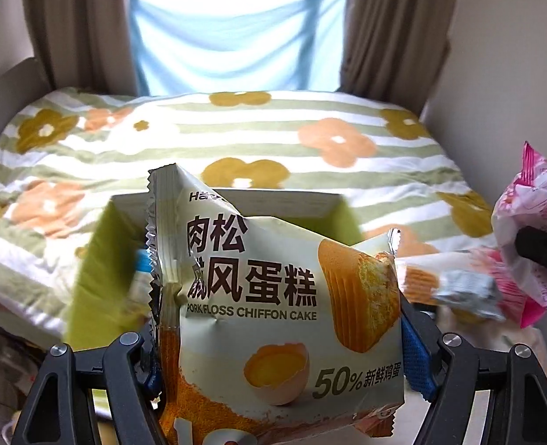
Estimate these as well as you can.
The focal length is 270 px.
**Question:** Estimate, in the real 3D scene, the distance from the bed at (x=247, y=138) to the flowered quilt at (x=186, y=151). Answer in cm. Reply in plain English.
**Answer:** A string stretched from the bed at (x=247, y=138) to the flowered quilt at (x=186, y=151) would measure 23.4 cm.

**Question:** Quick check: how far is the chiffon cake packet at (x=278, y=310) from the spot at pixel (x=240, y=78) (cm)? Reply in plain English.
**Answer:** Measured point to point, the chiffon cake packet at (x=278, y=310) and the spot at pixel (x=240, y=78) are 147.6 cm apart.

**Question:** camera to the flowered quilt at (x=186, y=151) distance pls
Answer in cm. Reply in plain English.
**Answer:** From the lens, the flowered quilt at (x=186, y=151) is about 93.3 cm away.

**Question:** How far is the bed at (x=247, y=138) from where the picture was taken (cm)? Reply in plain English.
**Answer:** The z-distance from the camera to the bed at (x=247, y=138) is 99.3 cm.

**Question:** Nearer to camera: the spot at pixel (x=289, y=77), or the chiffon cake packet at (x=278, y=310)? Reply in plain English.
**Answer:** Out of the spot at pixel (x=289, y=77) and the chiffon cake packet at (x=278, y=310), closest to the camera is the chiffon cake packet at (x=278, y=310).

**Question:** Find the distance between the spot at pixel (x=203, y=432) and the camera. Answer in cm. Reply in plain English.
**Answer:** The spot at pixel (x=203, y=432) sits 5.7 cm from the camera.

